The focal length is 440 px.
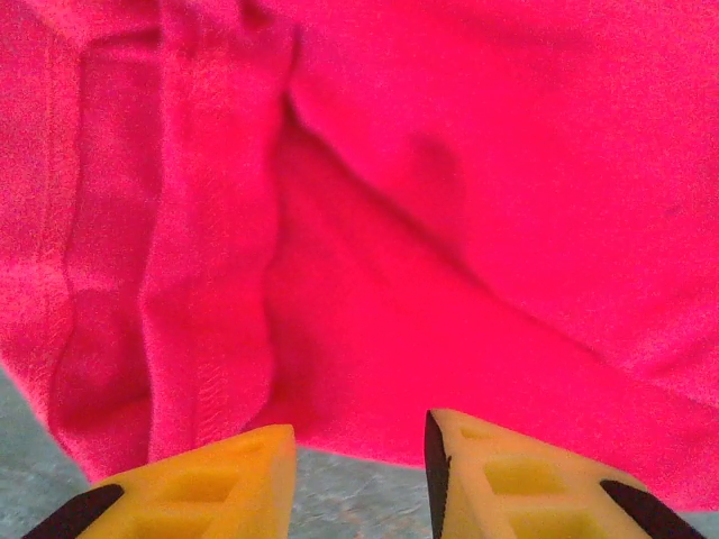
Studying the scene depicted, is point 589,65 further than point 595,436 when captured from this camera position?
No

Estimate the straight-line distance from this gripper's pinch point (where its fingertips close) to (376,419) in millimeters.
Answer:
52

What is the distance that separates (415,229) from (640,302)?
8.2 centimetres

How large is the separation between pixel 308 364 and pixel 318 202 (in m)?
0.05

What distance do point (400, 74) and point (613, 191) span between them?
80 millimetres

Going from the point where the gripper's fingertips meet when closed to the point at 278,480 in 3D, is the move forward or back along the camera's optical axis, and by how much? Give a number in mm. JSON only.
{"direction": "back", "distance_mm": 18}

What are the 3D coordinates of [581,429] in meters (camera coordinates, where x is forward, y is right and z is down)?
(0.162, 0.084, 0.059)

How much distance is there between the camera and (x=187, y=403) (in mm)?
124

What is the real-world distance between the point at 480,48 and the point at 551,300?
0.264 ft

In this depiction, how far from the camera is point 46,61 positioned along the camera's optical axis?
11.6 centimetres

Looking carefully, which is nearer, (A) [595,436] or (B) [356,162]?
(B) [356,162]

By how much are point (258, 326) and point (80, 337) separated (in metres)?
0.06

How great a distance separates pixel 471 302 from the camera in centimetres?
14.4

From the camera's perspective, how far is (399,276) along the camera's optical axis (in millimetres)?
139

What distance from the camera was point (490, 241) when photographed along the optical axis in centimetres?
13.8

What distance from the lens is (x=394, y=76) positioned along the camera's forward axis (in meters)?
0.12

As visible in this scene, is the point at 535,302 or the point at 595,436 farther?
the point at 595,436

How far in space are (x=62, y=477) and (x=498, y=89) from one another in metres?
0.19

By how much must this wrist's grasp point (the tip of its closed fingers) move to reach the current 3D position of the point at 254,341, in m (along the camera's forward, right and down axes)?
(0.038, -0.031, -0.013)

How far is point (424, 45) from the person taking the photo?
12.3cm

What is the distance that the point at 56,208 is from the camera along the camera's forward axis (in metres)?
0.12

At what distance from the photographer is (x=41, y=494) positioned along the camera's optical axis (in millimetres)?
146

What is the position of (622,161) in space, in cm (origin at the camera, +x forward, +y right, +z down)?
(14.1, 8.7, -3.5)

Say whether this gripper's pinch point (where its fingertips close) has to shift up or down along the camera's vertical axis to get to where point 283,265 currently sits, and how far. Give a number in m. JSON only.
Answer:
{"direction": "up", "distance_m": 0.036}

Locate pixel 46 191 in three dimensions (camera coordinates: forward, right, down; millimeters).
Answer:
(123, -87, -22)
